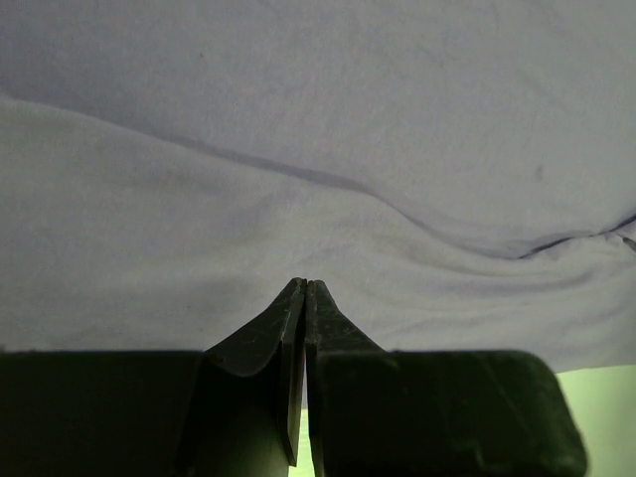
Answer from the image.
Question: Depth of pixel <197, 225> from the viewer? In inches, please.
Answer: 6.7

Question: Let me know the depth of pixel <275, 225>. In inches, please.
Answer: 7.3

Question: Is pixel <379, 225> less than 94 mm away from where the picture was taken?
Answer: No

